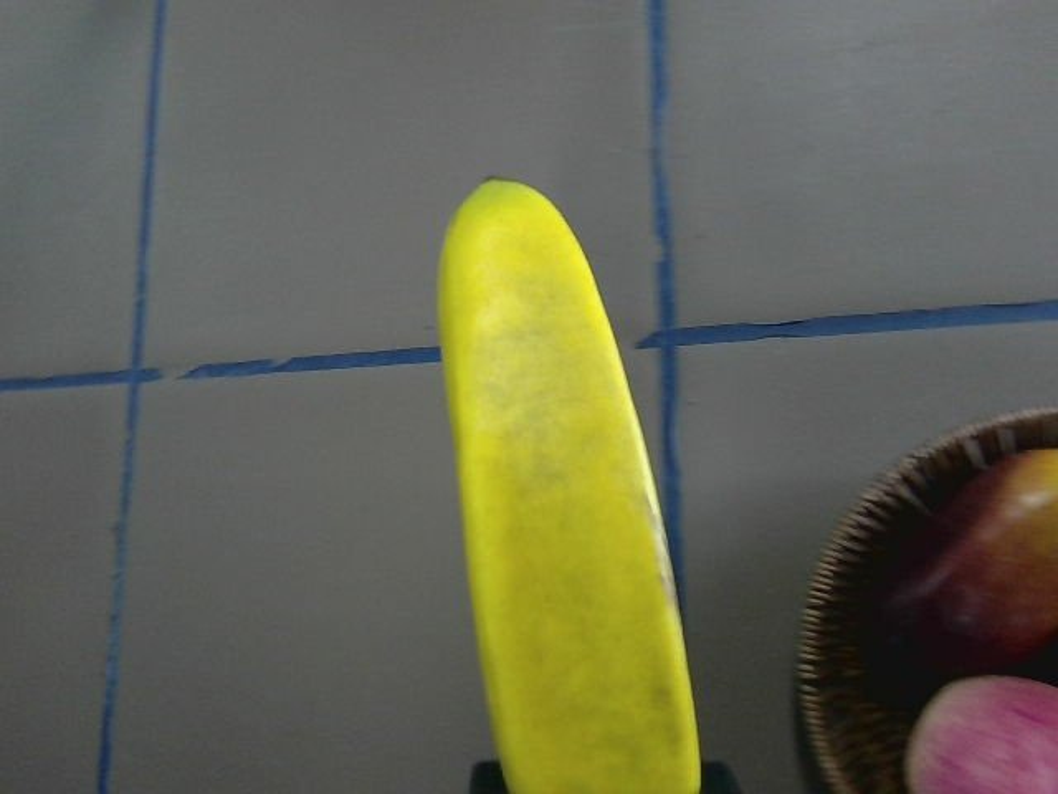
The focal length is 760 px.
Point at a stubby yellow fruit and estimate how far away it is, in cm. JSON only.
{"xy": [567, 554], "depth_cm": 12.8}
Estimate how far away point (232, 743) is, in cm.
49.5
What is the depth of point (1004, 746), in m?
0.284
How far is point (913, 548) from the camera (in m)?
0.336
